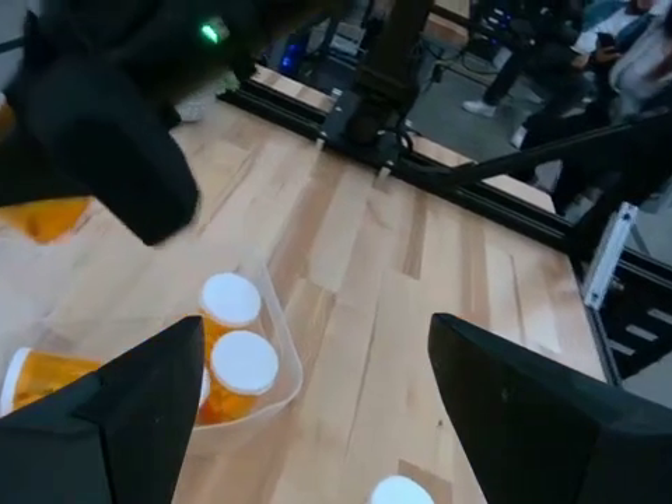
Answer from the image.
Input: Working rightmost-first in the camera view, which should be grasped before the other, the white cap at <244, 356> or the orange pill bottle at <42, 371>?
Output: the white cap
Input: Would you need to subtract from the orange pill bottle at <42, 371>'s x-coordinate to reach the centre's x?
Output: no
